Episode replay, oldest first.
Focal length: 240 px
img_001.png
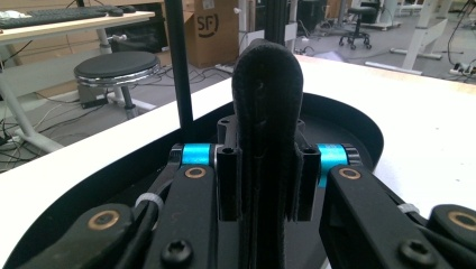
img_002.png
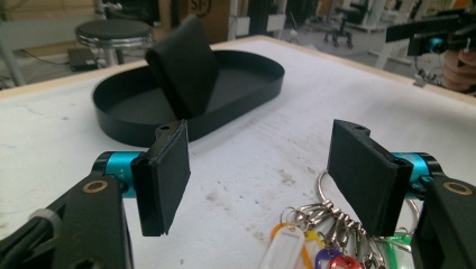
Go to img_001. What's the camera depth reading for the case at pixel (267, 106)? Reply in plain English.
The range from the camera to the case at pixel (267, 106) is 79 mm.
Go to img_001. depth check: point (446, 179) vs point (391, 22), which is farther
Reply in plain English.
Given point (446, 179) and point (391, 22), the farther one from the lens is point (391, 22).
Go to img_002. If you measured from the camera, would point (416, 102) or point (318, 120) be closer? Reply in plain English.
Of point (416, 102) and point (318, 120), nearest the camera position is point (318, 120).
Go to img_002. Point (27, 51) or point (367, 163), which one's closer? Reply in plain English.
Looking at point (367, 163) and point (27, 51), what sits nearer the lens is point (367, 163).
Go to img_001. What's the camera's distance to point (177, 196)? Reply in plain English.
By my estimate, point (177, 196) is 62 mm from the camera.
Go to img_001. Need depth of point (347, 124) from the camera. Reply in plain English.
The camera sees point (347, 124) at a depth of 258 mm.
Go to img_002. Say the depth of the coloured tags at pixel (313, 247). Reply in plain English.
From where the picture was taken, the coloured tags at pixel (313, 247) are about 173 mm away.
